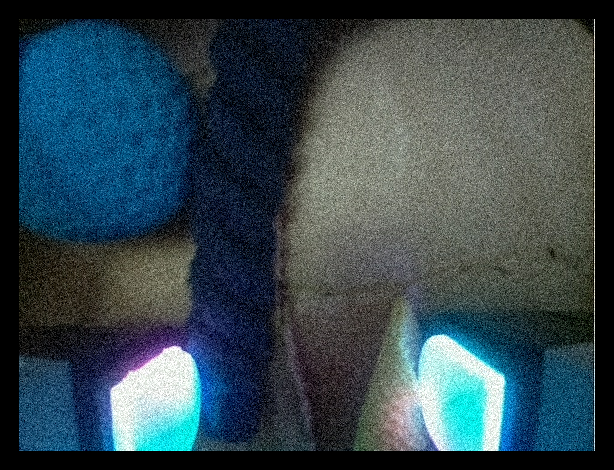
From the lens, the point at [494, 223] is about 2.9 inches away.
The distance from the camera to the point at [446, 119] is 3.0 inches.
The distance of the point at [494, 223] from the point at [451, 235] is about 0.4 inches.
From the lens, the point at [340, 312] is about 3.2 inches away.
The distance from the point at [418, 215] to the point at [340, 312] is 1.3 inches.
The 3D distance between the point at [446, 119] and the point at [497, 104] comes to 0.5 inches.
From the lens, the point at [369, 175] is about 3.2 inches away.
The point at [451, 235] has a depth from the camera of 3.0 inches.
